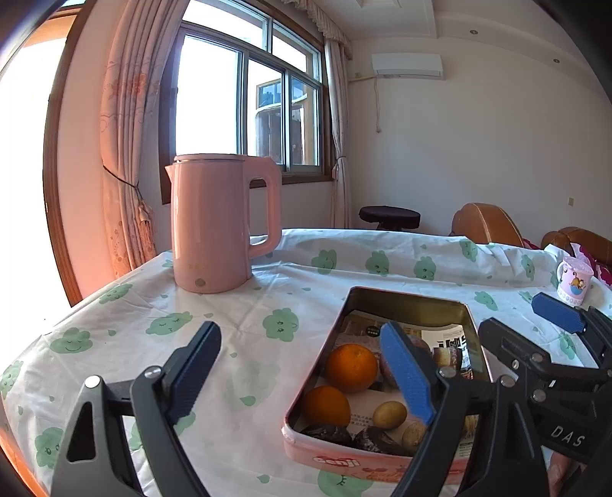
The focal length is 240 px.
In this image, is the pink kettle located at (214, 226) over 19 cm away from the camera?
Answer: yes
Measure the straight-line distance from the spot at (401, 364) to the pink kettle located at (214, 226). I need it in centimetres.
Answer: 31
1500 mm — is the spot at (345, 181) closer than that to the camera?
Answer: no
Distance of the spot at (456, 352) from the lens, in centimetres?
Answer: 17
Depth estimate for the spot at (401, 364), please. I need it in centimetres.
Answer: 9
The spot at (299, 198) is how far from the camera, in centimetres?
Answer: 187
